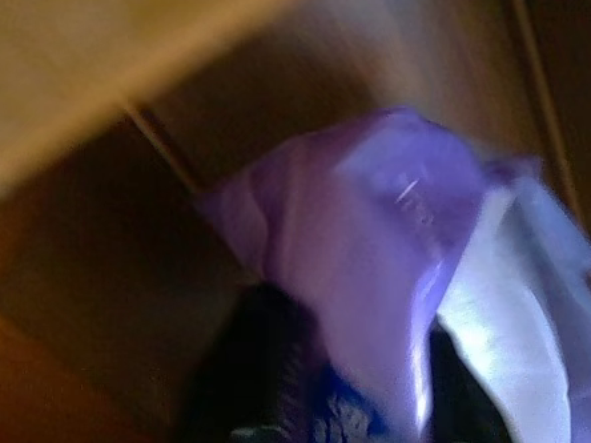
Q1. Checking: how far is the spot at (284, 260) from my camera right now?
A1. The depth is 8.9 centimetres.

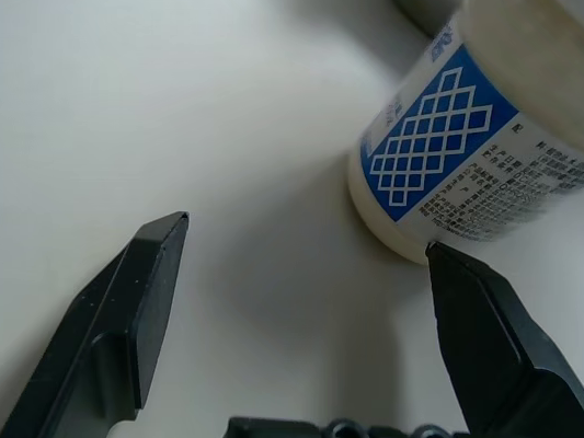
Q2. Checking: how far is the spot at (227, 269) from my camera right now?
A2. The depth is 10.7 centimetres.

